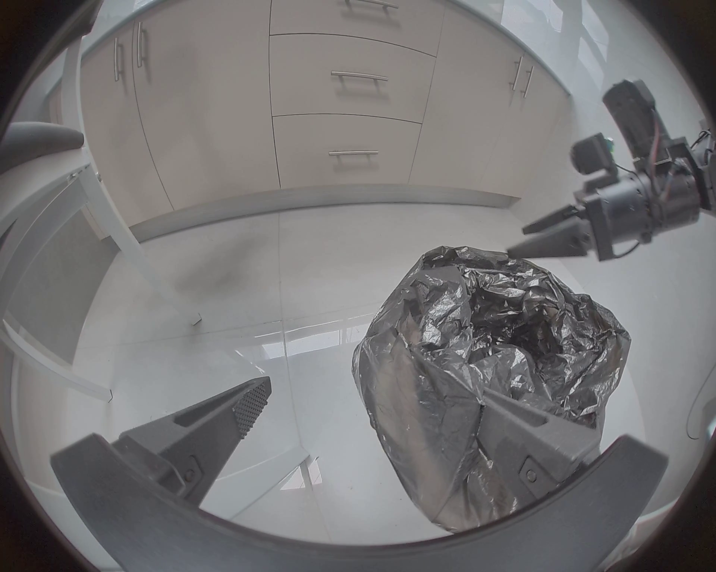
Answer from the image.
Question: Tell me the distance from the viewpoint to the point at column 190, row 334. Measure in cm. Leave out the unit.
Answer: 34.9

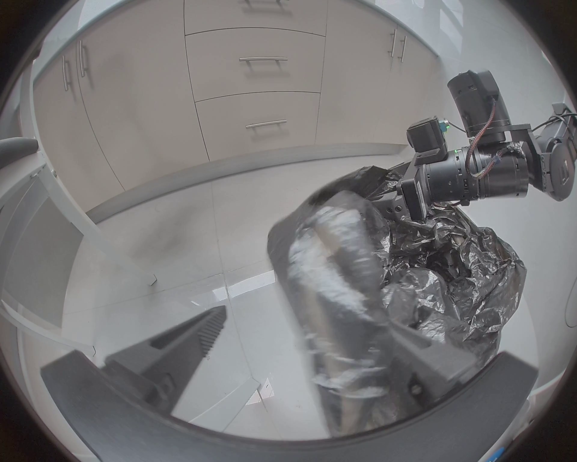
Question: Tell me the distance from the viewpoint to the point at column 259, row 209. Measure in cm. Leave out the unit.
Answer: 52.7

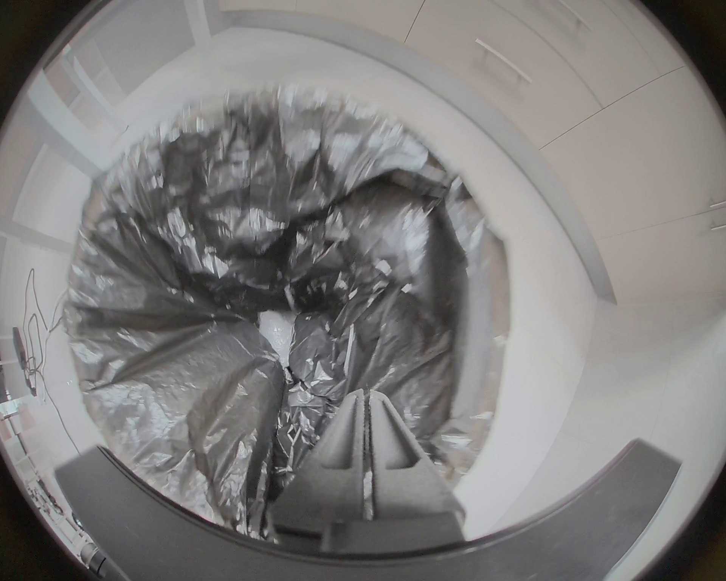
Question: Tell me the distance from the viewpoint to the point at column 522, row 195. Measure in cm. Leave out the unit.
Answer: 44.8

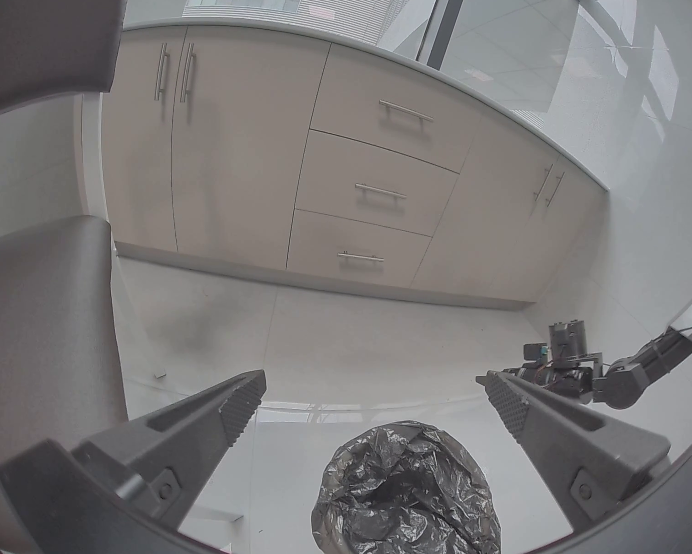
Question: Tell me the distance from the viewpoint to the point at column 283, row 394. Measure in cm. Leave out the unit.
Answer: 56.6

